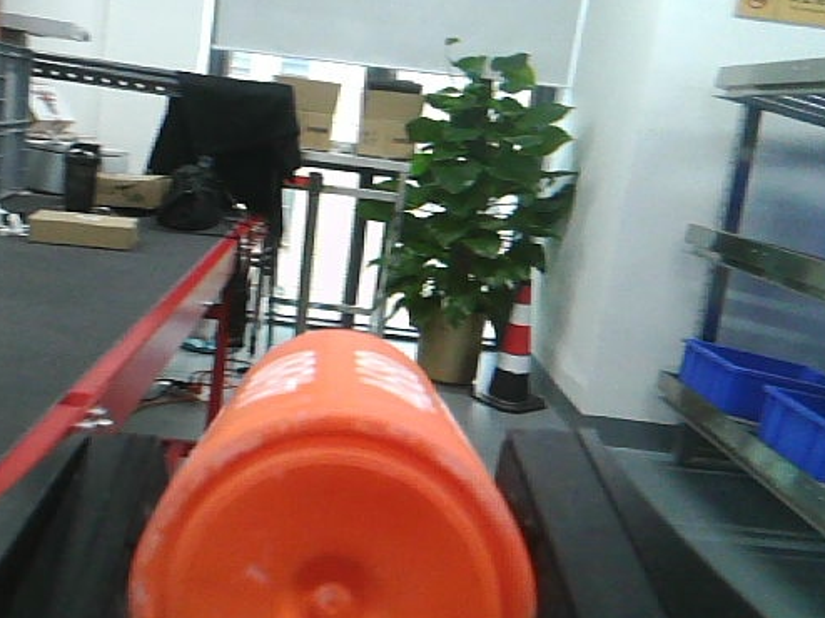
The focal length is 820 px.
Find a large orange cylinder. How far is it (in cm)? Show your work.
Pixel: (338, 555)
Opposite edges: (156, 509), (508, 509)
Size in pixels = 508 − 156 = 352 px
Physical size ≈ 3.9 cm
Depth = focal length × physical size / size in pixels = 820 × 3.9 / 352 = 9.1 cm
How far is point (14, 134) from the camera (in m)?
2.301
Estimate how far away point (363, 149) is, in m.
3.335
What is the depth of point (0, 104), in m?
2.172
